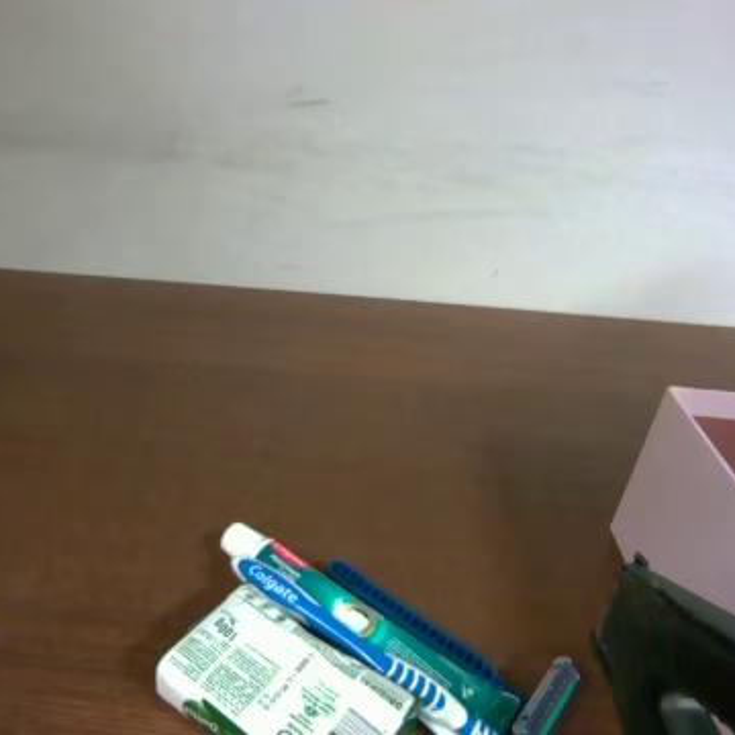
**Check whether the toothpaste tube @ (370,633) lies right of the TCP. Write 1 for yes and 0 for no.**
1

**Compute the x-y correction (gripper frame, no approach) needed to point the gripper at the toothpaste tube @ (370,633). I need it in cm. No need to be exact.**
It's 3 centimeters right and 15 centimeters down in the gripper's frame.

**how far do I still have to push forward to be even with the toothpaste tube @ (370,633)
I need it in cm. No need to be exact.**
That'd be 13 centimeters.

